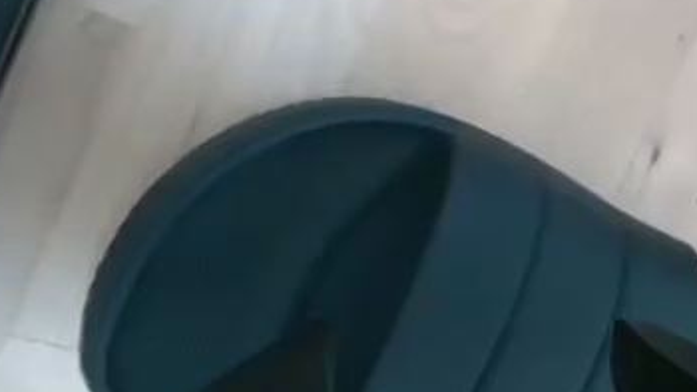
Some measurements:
Prompt: Verify: point [674, 42] has smaller depth from the camera than point [8, 190]. (yes/no)
Response: No

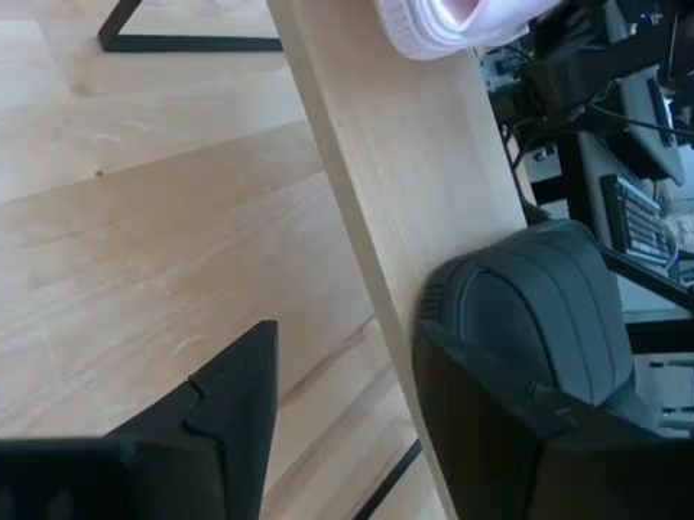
Prompt: Verify: point [308, 244] has smaller depth from the camera than point [515, 244]. (yes/no)
Response: No

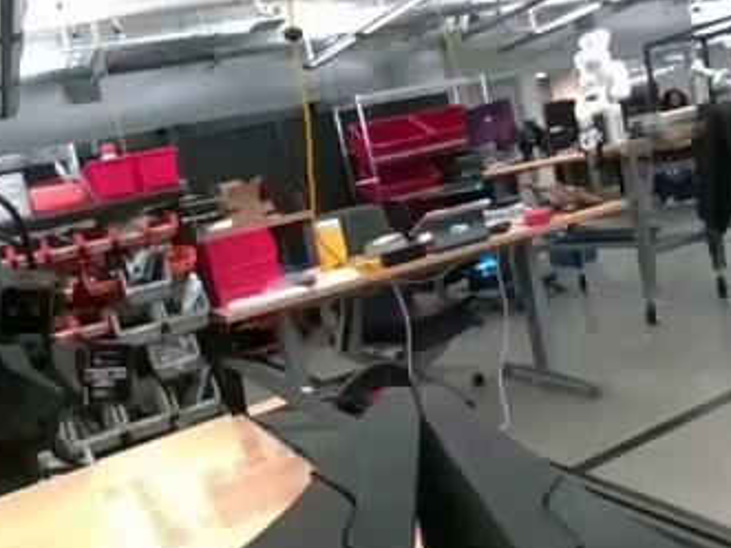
Prompt: Verify: point [617, 142] has smaller depth from the camera than point [78, 14]. (yes/no)
Response: Yes

